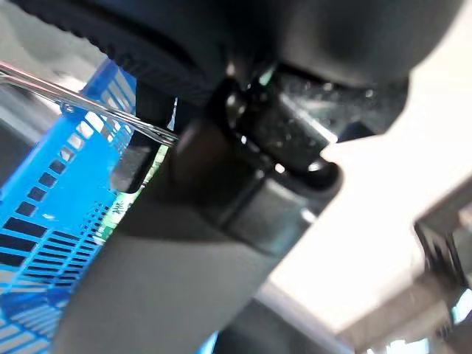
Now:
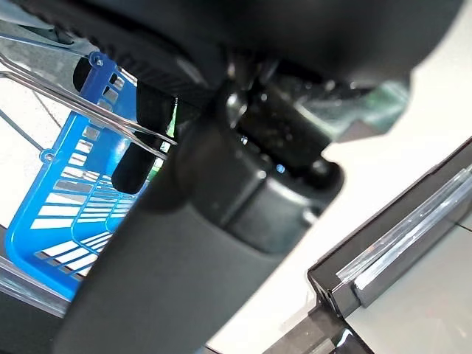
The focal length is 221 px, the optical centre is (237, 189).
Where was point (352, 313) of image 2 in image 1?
out of view
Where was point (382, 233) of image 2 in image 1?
out of view
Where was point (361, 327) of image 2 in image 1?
out of view
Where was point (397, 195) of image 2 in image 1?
out of view
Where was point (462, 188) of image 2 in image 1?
out of view
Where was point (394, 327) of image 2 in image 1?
out of view
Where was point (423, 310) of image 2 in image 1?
out of view
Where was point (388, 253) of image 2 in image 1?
out of view
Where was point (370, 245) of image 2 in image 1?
out of view
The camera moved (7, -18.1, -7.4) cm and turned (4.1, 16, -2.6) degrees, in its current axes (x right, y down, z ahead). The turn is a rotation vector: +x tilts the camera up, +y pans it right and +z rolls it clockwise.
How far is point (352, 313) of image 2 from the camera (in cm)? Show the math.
In image 1: out of view, so can't triangulate
Depth by eye ≈ 112.6 cm
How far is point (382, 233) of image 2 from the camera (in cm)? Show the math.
In image 1: out of view, so can't triangulate
Depth by eye ≈ 101.4 cm
